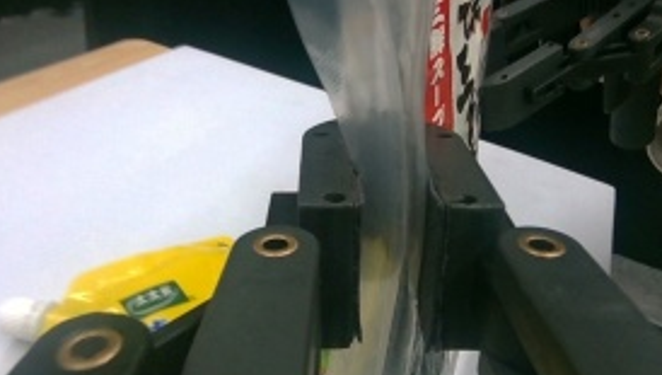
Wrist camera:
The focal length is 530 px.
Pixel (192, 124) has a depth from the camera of 19.4 inches.
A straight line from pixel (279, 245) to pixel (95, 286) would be 9.9 inches long.
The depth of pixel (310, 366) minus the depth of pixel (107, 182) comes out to -13.5 inches.
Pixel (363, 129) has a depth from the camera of 3.5 inches.
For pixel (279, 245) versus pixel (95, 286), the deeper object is pixel (95, 286).
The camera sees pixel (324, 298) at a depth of 3.4 inches.
